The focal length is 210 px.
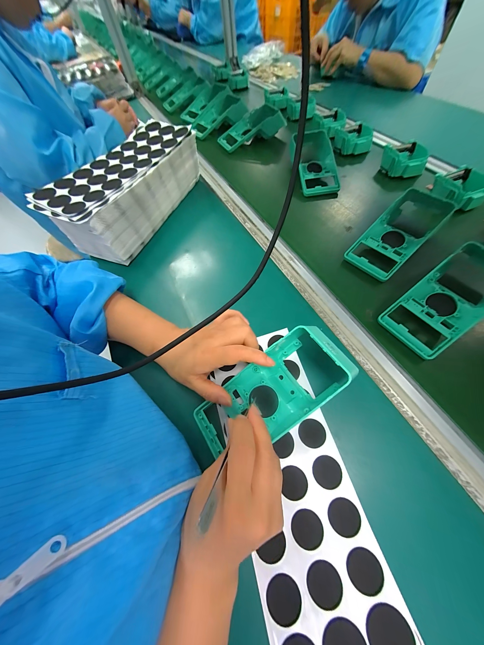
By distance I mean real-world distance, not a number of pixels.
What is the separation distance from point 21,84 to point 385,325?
2.795 ft

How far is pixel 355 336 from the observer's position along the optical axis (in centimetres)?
29.9

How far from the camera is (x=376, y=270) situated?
341 millimetres

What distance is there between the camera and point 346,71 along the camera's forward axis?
763 millimetres

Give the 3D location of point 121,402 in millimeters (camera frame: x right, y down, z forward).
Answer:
(-123, 81, 216)

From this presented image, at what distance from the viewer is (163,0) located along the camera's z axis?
1504 millimetres

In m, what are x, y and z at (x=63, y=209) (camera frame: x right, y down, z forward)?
(-0.273, -0.173, 0.324)

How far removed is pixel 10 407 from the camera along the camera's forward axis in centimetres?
15.2

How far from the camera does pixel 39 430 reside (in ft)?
0.52

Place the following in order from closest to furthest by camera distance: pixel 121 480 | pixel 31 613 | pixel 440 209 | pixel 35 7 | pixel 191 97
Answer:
1. pixel 31 613
2. pixel 121 480
3. pixel 440 209
4. pixel 35 7
5. pixel 191 97

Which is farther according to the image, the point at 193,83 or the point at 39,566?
the point at 193,83

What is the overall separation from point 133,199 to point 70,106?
50.2cm

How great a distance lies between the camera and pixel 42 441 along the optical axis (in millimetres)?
158

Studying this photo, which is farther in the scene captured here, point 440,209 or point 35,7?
point 35,7

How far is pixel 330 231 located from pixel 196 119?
2.189ft

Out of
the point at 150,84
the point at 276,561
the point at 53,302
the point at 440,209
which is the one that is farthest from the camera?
the point at 150,84

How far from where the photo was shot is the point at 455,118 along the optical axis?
0.64 meters

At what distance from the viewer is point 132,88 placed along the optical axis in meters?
0.86

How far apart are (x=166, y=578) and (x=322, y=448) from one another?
0.17 meters

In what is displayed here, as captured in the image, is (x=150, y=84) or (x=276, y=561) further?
(x=150, y=84)

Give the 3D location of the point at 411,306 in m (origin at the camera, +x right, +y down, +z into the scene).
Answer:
(0.237, -0.022, 0.295)

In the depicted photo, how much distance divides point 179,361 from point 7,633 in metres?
0.18

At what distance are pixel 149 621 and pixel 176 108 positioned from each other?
1.22 metres
